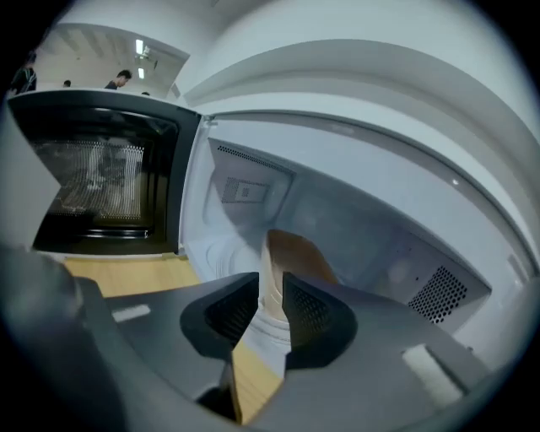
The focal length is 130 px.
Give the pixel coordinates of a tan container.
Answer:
(295, 258)

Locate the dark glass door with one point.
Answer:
(101,177)

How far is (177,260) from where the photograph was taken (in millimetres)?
206

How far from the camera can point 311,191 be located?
0.344 metres

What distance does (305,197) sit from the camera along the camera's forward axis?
354mm

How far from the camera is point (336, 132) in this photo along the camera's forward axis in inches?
2.18

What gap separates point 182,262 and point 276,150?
25.4 cm

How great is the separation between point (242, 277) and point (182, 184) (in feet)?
0.506

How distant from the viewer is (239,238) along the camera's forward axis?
0.913 feet

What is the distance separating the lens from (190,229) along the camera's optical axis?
0.199 m

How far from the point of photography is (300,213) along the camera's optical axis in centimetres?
36.6

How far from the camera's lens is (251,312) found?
0.296 feet

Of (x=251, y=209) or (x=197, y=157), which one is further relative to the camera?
(x=251, y=209)

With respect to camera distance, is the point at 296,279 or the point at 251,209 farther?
the point at 251,209

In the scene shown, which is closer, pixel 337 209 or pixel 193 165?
pixel 193 165

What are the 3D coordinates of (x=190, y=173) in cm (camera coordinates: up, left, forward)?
(5.5, 11.1, 15.8)

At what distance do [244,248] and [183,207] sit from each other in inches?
5.49

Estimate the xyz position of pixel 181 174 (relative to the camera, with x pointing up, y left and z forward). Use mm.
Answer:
(54, 122, 153)

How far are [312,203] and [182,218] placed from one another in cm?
30.9
